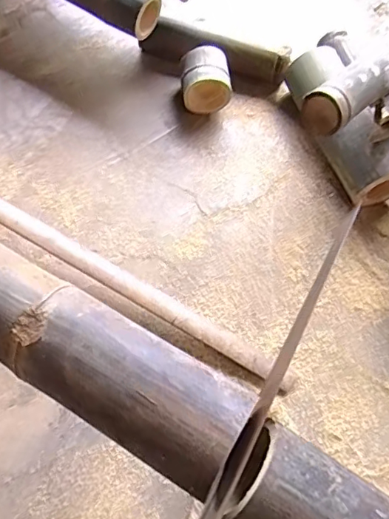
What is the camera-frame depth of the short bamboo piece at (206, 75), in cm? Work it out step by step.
Edges: (206, 45), (206, 114)
True size across the view ≈ 10.7 cm
Size in the image = 114 − 45 = 69 px
Focal length ≈ 510 px
Distance from the camera = focal length × true size ÷ size in the image = 510 × 10.7 ÷ 69 = 79.1 cm
